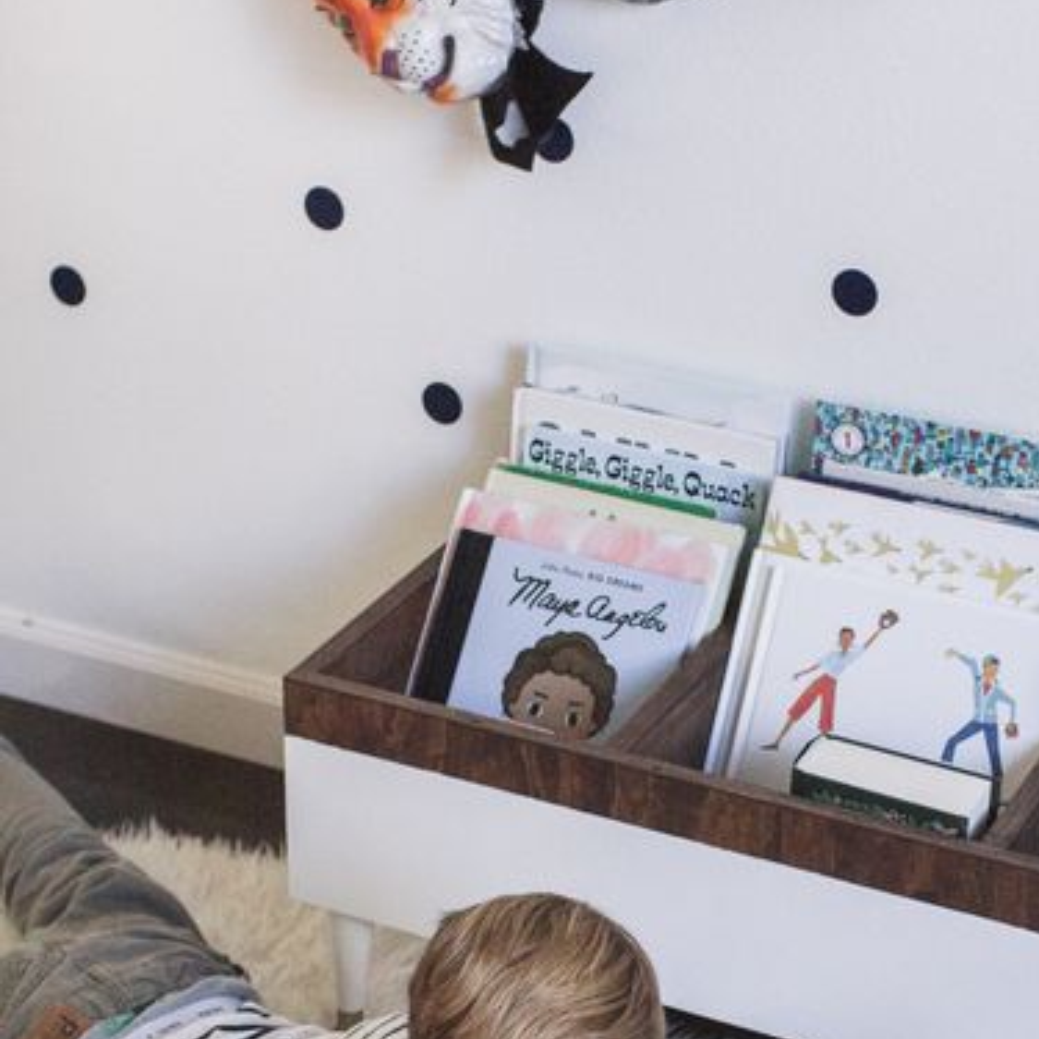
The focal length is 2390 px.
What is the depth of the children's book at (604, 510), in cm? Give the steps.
Edges: (493, 468), (725, 609)
Actual size: about 20.5 cm
Size in the image = sqrt((725 - 493)^2 + (609 - 468)^2) = 271 px
Distance from the camera = focal length * actual size / size in the image = 2390 * 20.5 / 271 = 180.8 cm
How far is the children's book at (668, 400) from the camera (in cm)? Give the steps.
Edges: (528, 348), (795, 435)
Actual size: about 21.6 cm
Size in the image = sqrt((795 - 528)^2 + (435 - 348)^2) = 281 px
Distance from the camera = focal length * actual size / size in the image = 2390 * 21.6 / 281 = 183.7 cm
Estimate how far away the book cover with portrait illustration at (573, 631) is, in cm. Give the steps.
Edges: (435, 590), (685, 654)
Actual size: about 19.2 cm
Size in the image = sqrt((685 - 435)^2 + (654 - 590)^2) = 258 px
Distance from the camera = focal length * actual size / size in the image = 2390 * 19.2 / 258 = 177.9 cm
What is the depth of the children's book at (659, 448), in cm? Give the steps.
Edges: (511, 416), (771, 485)
Actual size: about 20.7 cm
Size in the image = sqrt((771 - 511)^2 + (485 - 416)^2) = 269 px
Distance from the camera = focal length * actual size / size in the image = 2390 * 20.7 / 269 = 183.9 cm
